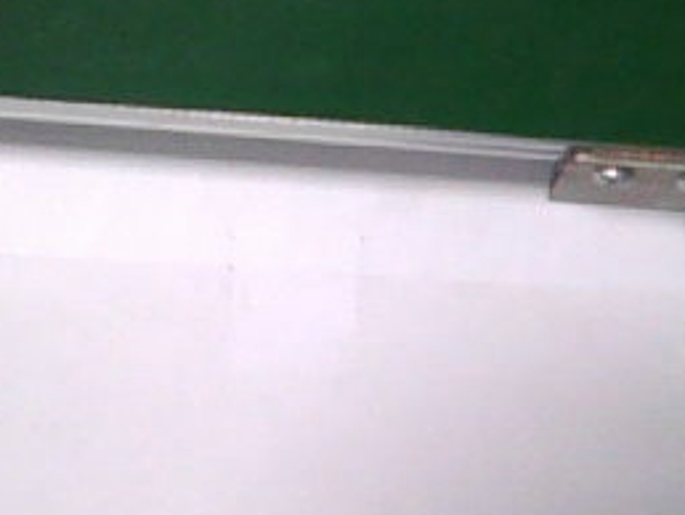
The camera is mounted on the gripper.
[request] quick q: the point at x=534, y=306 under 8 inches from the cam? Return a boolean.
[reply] false
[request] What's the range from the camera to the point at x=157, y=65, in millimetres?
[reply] 245 millimetres
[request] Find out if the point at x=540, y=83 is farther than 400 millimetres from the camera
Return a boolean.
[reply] false
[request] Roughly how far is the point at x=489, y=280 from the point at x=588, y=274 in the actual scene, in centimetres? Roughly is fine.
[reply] 2 centimetres
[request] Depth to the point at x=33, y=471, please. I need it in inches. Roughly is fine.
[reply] 12 inches
